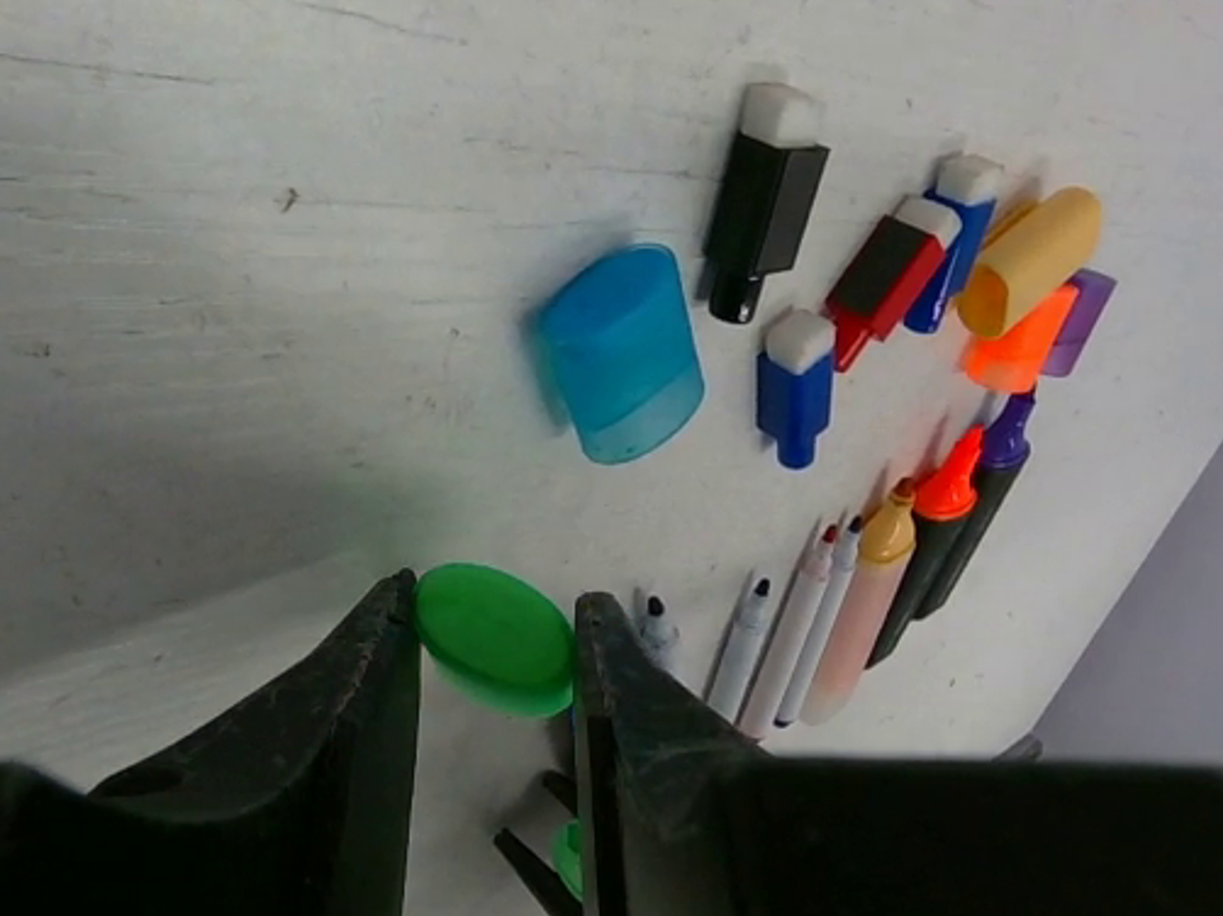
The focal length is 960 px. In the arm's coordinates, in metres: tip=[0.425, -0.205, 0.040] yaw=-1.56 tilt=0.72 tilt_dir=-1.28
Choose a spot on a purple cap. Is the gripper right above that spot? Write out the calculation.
Purple cap: pixel (1087, 310)
Where the gripper would land: (503, 608)
Offset right in the picture ≈ 0.226 m
Offset up in the picture ≈ -0.031 m (as if seen from straight overhead; perspective puts the point's pixel above the landing spot)
Picture right, in the arm's axes = (cos(yaw), sin(yaw)) = (cos(-1.56), sin(-1.56)) = (0.011, -1.000)
Picture up, in the arm's axes = (-sin(yaw), cos(yaw)) = (1.000, 0.011)
Move = offset right * picture right + offset up * picture up = 0.226 * (0.011, -1.000) + (-0.031) * (1.000, 0.011) = (-0.029, -0.226) m
New position = tip + move = (0.425, -0.205) + (-0.029, -0.226) = (0.396, -0.431) m
Distance to move = sqrt((-0.029)^2 + (-0.226)^2) = 0.228 m
Lined up (within 0.02 m)? 0.228 >= 0.02, so no
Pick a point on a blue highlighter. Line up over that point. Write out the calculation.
Blue highlighter: pixel (970, 176)
Where the gripper would land: (503, 608)
Offset right in the picture ≈ 0.140 m
Offset up in the picture ≈ 0.028 m
Picture right, in the arm's axes = (cos(yaw), sin(yaw)) = (cos(-1.56), sin(-1.56)) = (0.011, -1.000)
Picture up, in the arm's axes = (-sin(yaw), cos(yaw)) = (1.000, 0.011)
Move = offset right * picture right + offset up * picture up = 0.140 * (0.011, -1.000) + 0.028 * (1.000, 0.011) = (0.030, -0.140) m
New position = tip + move = (0.425, -0.205) + (0.030, -0.140) = (0.455, -0.345) m
Distance to move = sqrt(0.030^2 + (-0.140)^2) = 0.143 m
Lined up before moving (within 0.02 m)? 0.143 >= 0.02, so no
